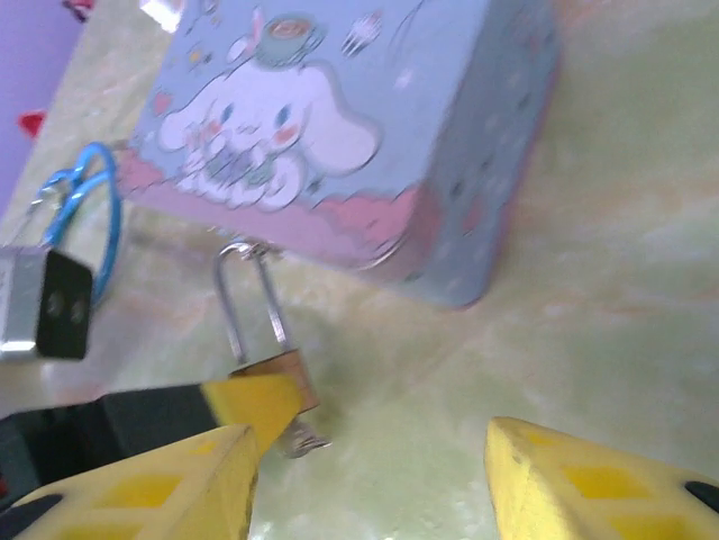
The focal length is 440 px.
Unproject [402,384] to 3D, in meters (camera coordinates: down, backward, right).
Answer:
(0.048, -0.186, 0.017)

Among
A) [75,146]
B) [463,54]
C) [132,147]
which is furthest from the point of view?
[75,146]

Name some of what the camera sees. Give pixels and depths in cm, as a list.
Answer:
- pastel cartoon tin [338, 123]: 14.2 cm

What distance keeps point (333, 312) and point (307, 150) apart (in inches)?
3.65

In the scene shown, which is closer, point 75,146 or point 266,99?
point 266,99

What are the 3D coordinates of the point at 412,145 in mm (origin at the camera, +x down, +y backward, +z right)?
(-36, -124, 14)

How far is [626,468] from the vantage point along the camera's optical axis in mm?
67

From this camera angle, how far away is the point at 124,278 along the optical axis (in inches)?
12.99

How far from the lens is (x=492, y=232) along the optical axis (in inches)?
6.76

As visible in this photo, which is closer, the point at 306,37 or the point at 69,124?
the point at 306,37

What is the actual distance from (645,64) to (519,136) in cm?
5.6

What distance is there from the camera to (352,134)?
0.138 metres

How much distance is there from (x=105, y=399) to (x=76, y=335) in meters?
0.056

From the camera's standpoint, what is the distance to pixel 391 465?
0.589ft

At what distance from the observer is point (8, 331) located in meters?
0.156

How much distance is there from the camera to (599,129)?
0.170m

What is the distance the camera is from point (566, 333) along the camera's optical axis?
15.7 cm

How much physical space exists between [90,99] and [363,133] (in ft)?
1.518
